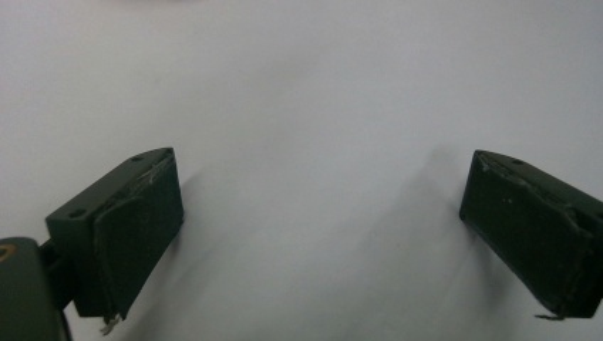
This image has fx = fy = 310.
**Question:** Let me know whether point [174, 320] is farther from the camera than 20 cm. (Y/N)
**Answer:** N.

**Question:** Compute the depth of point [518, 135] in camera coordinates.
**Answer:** ~11.5 cm.

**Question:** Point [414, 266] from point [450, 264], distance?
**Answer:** ~1.1 cm.

